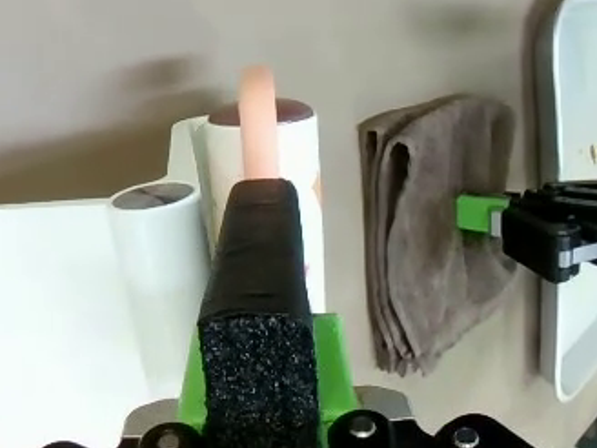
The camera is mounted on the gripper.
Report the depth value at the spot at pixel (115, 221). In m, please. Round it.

0.17 m.

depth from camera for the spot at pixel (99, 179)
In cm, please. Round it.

25 cm.

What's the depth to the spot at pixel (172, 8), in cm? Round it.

26 cm.

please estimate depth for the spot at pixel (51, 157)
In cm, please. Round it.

24 cm.

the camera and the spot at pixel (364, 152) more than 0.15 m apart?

Yes.

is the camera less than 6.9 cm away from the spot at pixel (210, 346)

No.

